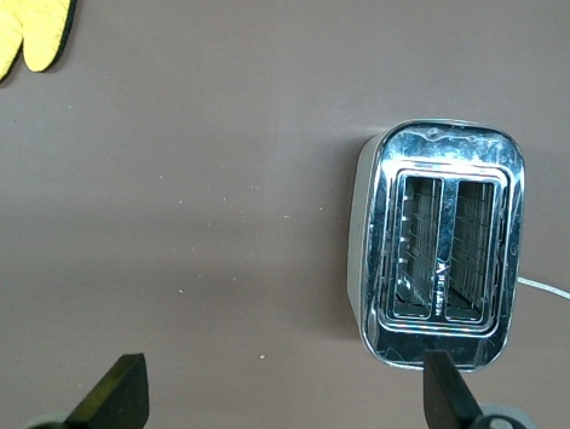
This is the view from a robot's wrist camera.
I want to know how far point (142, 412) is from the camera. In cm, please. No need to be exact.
15 cm.

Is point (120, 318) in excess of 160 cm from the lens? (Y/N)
N.

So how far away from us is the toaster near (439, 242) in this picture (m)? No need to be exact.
0.46 m.

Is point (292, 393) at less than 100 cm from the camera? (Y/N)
Y.

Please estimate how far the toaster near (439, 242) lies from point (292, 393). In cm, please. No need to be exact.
33 cm.

